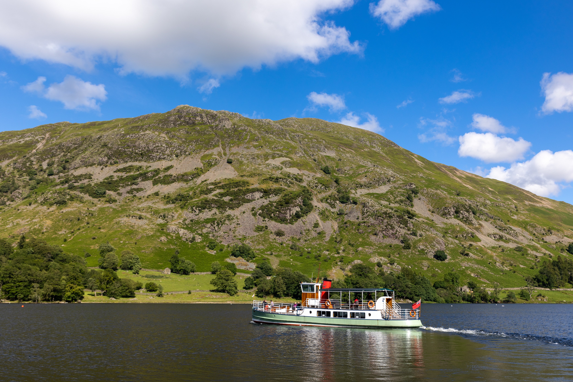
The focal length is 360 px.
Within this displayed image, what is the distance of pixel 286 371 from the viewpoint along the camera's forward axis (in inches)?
1534

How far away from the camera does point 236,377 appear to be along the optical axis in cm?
3628

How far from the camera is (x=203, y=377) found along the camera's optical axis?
36.1 meters

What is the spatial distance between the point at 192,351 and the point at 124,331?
26523mm

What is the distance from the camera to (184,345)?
56145 millimetres

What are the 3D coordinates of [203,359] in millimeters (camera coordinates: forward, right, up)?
(45632, -10479, -21233)

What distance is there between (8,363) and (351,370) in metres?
39.6

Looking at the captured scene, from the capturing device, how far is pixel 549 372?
41322mm

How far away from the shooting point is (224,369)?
3998 centimetres

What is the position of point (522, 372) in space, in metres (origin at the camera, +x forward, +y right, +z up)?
(41.25, 26.51, -20.46)

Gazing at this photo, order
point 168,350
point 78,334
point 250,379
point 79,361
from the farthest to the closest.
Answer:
point 78,334, point 168,350, point 79,361, point 250,379

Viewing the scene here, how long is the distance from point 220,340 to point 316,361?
74.6ft

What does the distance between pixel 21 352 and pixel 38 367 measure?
436 inches

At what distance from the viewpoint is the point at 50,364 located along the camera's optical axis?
41.8 meters

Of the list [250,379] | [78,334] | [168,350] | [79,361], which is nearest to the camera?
[250,379]

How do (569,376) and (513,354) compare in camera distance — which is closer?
(569,376)

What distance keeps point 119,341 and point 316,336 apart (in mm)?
34930

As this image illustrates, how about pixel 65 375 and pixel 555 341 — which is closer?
pixel 65 375

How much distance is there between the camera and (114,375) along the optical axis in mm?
37037

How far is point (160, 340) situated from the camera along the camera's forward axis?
6074 centimetres

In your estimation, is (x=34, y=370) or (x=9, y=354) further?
(x=9, y=354)

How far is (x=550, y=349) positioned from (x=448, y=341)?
14.9 meters

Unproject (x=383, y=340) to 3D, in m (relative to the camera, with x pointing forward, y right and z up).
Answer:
(65.27, 17.38, -26.96)
